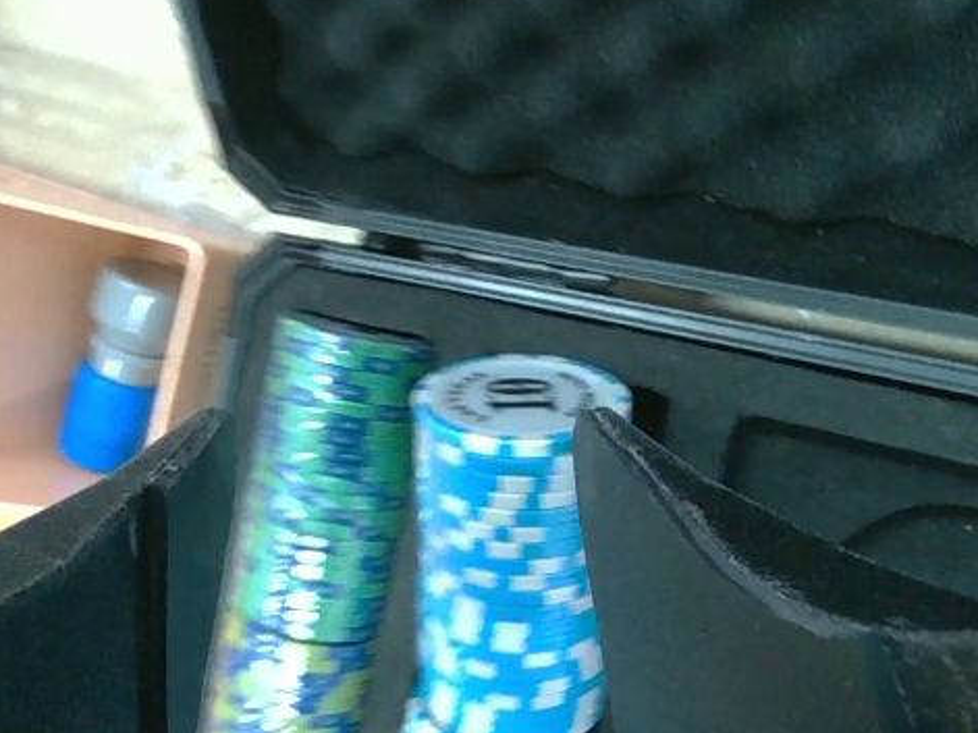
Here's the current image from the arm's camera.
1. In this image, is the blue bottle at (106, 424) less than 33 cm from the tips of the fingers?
yes
